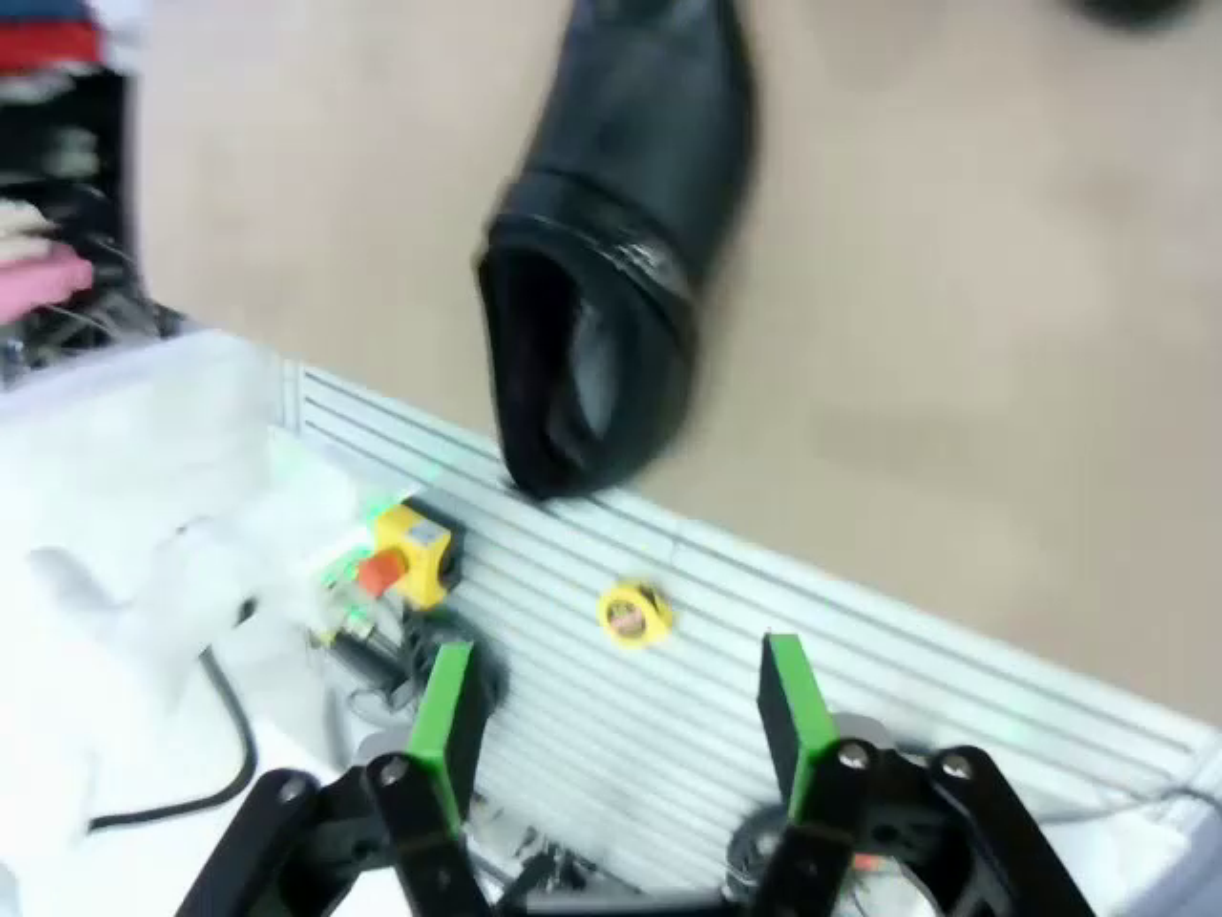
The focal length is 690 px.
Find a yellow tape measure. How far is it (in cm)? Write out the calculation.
Position in the image: (634, 616)
Opposite edges: (610, 591), (659, 639)
Span in the image = √((659 − 610)² + (639 − 591)²) = 69 px
Actual span ≈ 5.8 cm
Distance = focal length × actual span ÷ span in the image = 690 × 5.8 ÷ 69 = 58.0 cm
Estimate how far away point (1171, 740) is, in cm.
37.3
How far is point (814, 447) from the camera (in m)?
0.323
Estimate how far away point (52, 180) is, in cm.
101.6
